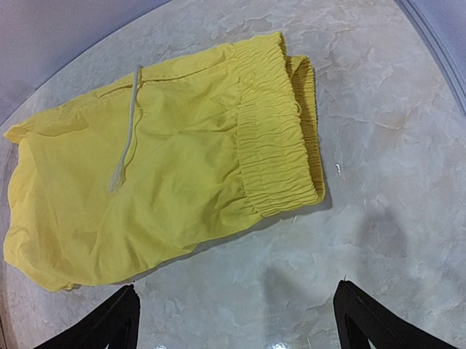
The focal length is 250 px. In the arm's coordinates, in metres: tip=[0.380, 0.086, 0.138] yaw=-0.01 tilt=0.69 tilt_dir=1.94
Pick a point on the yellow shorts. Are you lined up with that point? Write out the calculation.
Yellow shorts: pixel (223, 156)
Going straight down, the gripper lands at: (278, 258)
Gap right in the picture ≈ -0.027 m
Gap up in the picture ≈ 0.081 m
Picture right, in the arm's axes = (cos(yaw), sin(yaw)) = (cos(-0.01), sin(-0.01)) = (1.000, -0.010)
Picture up, in the arm's axes = (-sin(yaw), cos(yaw)) = (0.010, 1.000)
Move = gap right × picture right + gap up × picture up = -0.027 × (1.000, -0.010) + 0.081 × (0.010, 1.000) = (-0.026, 0.081) m
New position = tip + move = (0.380, 0.086) + (-0.026, 0.081) = (0.354, 0.167) m
Distance to move = √((-0.026)² + 0.081²) = 0.085 m
Lined up (within 0.02 m)? 0.085 ≥ 0.02, so no
